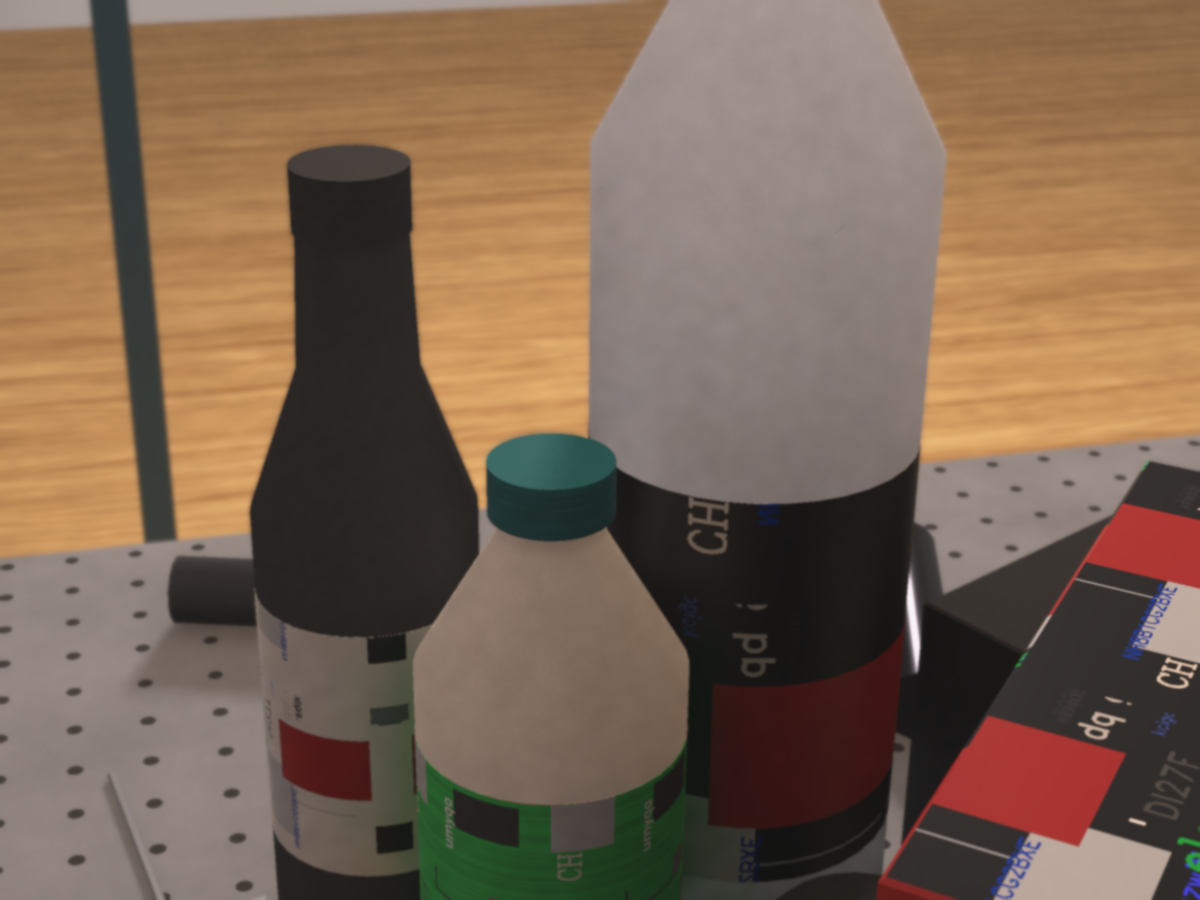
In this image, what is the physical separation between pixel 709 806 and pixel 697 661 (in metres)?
0.044

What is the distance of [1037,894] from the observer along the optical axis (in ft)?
0.900

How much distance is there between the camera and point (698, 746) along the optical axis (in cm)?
51.8

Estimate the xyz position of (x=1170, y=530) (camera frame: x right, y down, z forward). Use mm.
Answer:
(108, 15, 373)

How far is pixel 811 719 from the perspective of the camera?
51.5 cm

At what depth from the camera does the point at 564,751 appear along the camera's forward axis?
17.62 inches

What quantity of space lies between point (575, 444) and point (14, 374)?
258.6 centimetres

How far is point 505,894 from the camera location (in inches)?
18.37

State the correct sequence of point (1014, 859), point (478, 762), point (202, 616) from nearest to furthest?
1. point (1014, 859)
2. point (478, 762)
3. point (202, 616)

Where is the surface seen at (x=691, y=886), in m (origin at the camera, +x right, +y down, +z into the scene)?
(0.025, 0.119, 0.538)

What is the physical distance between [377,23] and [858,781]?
452.6 cm

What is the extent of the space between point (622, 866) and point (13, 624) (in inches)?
13.61

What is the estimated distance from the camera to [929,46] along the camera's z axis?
472.0cm

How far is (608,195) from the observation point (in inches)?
18.74

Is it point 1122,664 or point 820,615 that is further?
point 820,615

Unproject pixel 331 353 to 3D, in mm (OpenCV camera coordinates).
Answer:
(-66, -24, 485)

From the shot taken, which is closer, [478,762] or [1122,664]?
[1122,664]

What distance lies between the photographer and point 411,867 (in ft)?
1.760

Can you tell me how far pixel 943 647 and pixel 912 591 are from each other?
0.432 ft

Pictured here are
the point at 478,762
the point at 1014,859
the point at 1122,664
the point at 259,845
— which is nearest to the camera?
the point at 1014,859

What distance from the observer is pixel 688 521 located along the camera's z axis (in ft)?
1.612

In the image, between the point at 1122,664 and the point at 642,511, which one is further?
the point at 642,511

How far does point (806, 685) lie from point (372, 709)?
11.2cm
